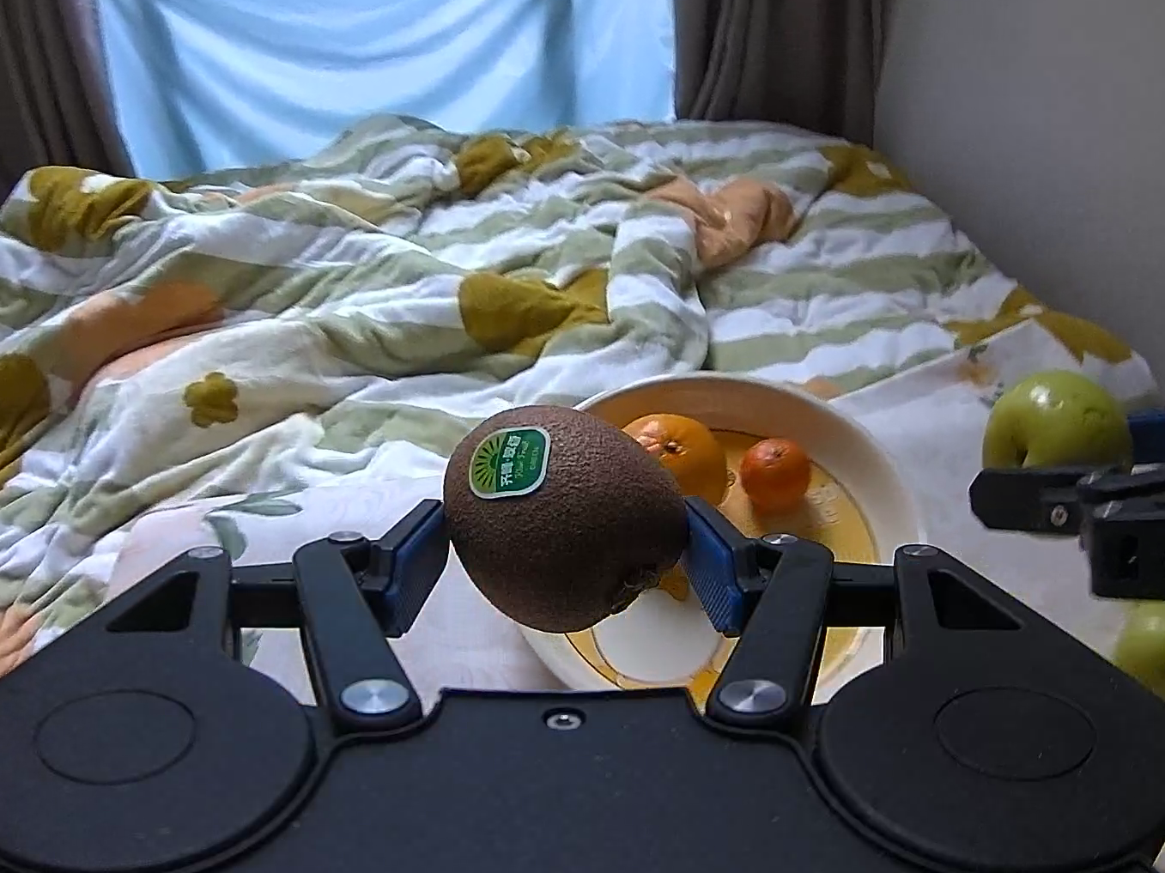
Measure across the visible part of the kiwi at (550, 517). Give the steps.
Real span ≈ 4.3 cm
Edges: (470, 576), (643, 450)
Span in pixels = √((643 - 470)² + (576 - 450)²) = 214 px
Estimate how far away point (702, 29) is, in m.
1.20
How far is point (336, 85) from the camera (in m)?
1.26
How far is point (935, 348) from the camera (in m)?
0.58
